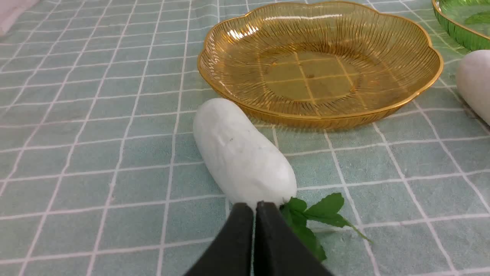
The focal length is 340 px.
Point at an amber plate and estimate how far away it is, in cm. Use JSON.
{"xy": [325, 122], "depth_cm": 29.2}
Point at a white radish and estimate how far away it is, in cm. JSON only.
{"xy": [241, 153], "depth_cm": 23.7}
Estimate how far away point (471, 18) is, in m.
0.469
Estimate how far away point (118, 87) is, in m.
0.402
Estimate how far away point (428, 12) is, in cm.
50.3
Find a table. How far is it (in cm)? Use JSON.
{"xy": [95, 153], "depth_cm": 32.1}
